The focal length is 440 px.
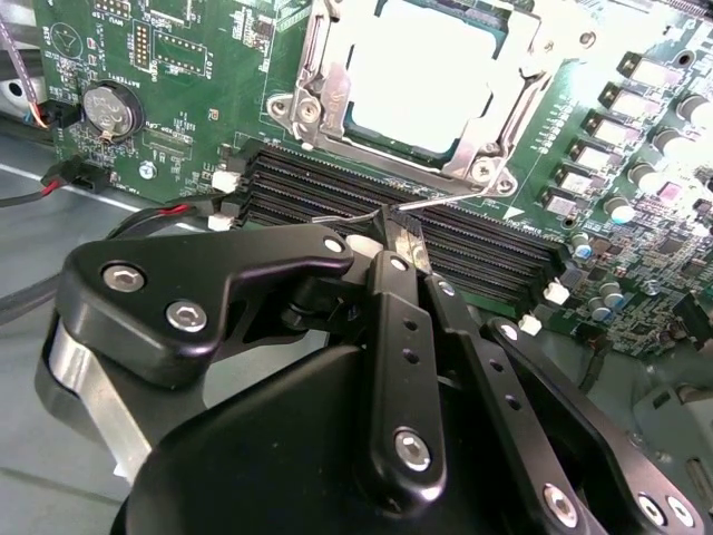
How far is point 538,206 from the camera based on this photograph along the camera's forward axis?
18.0 cm

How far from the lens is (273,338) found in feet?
0.375

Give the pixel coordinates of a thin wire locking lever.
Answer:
(446, 200)

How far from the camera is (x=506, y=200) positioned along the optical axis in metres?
0.180

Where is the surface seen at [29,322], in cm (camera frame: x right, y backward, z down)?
(-10.8, -14.4, 1.9)

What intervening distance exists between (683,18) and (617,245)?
8.5 centimetres

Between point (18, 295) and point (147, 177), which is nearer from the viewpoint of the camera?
point (18, 295)

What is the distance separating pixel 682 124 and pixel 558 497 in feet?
0.482

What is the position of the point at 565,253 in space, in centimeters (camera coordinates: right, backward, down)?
(8.8, -18.3, -0.5)

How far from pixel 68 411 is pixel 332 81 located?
5.01 inches

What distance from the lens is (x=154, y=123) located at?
18.3cm

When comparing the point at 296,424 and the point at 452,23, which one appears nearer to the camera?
the point at 296,424

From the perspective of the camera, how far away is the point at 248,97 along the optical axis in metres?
0.170

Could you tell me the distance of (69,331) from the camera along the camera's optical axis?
0.237 ft

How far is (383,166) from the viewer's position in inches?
6.97

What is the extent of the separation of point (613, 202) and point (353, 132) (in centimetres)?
10.5

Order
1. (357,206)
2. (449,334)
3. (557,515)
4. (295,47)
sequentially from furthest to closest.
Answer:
(357,206) > (295,47) > (449,334) > (557,515)

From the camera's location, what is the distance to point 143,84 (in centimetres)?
17.3
